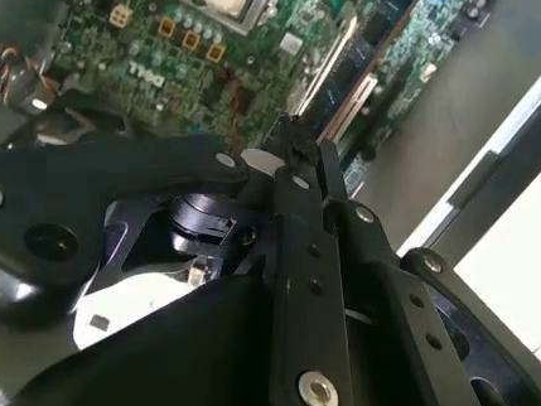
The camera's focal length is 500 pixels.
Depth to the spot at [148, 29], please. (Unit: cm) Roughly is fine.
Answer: 34 cm
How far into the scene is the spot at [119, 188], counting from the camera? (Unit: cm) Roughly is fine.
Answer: 9 cm
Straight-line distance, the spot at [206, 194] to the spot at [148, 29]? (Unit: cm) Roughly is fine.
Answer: 27 cm
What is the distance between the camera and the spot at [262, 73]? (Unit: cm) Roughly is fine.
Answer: 36 cm
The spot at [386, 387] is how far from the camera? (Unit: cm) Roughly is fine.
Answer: 8 cm
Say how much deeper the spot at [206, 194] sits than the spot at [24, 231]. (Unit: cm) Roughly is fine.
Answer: 4 cm
